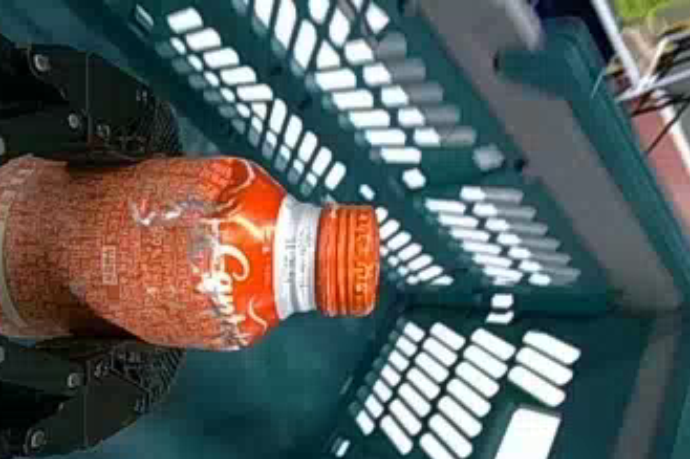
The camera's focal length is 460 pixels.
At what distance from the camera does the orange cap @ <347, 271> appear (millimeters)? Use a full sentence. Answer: The distance from the camera to the orange cap @ <347, 271> is 141 mm.
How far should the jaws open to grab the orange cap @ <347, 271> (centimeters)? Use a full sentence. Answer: The orange cap @ <347, 271> has a width of 1.9 cm.
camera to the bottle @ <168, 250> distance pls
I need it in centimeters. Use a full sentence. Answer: Seen from the camera, the bottle @ <168, 250> lies at a depth of 13.4 cm.
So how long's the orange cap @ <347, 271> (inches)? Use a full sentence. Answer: Taking its longest dimension, the orange cap @ <347, 271> measures about 1.4 in.
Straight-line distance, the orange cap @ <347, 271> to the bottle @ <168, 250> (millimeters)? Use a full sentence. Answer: Measured in 3D, the distance from the orange cap @ <347, 271> to the bottle @ <168, 250> is 53 mm.
